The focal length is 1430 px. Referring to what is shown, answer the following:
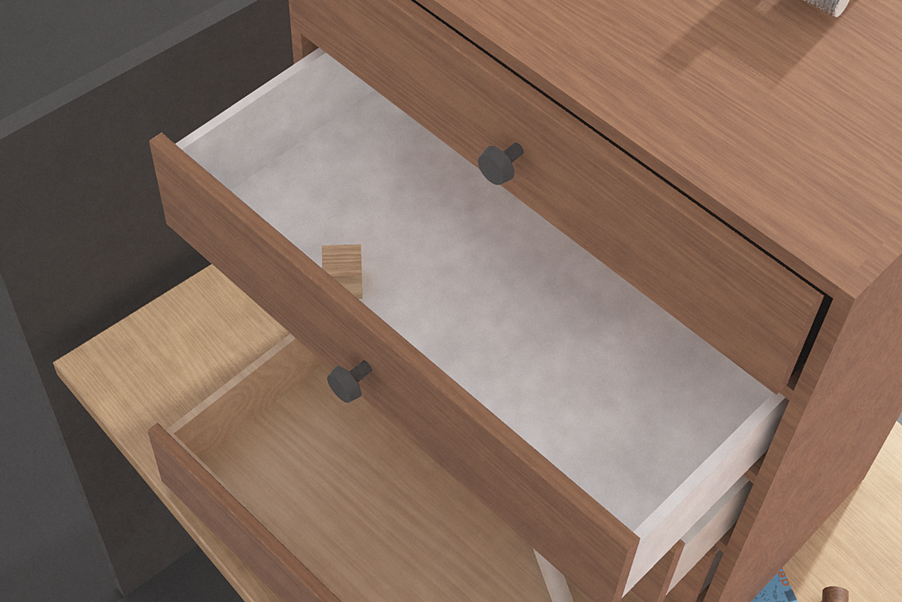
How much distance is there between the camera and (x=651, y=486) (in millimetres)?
1021

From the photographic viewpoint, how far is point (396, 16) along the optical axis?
3.266ft

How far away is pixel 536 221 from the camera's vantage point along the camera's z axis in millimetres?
1158

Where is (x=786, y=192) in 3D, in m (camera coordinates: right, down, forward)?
(0.207, -0.067, 0.882)

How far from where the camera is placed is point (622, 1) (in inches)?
38.45

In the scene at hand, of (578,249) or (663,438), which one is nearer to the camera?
(663,438)

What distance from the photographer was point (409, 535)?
137.8cm

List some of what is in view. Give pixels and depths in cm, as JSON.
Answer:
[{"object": "cube", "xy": [344, 266], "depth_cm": 108.8}]

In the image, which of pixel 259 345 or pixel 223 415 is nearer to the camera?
pixel 223 415

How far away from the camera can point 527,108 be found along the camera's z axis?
94.5 centimetres

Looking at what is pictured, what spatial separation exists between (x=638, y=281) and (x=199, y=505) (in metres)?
0.564

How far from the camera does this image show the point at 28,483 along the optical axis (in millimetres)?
2131

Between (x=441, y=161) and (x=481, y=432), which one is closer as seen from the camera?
(x=481, y=432)

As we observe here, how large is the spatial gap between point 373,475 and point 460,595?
15.2 cm

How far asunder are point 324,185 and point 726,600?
49.2cm

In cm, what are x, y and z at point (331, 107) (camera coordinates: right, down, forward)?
(-10.1, -16.3, 120.3)

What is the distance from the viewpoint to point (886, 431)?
133.9cm

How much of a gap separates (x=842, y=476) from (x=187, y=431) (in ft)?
2.008
